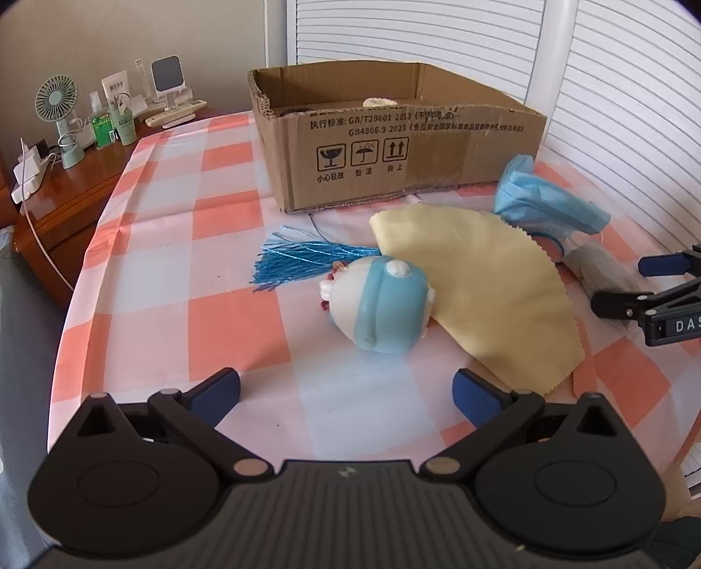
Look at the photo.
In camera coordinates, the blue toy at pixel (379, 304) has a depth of 5.2 inches.
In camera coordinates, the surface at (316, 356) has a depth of 6.3 inches.
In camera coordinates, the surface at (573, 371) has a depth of 5.8 inches.
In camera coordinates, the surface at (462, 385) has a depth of 4.8 inches.
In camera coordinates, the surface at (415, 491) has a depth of 2.0 inches.
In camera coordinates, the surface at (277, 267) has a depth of 7.7 inches.
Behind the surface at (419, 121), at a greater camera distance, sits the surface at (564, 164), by 5.1 inches.
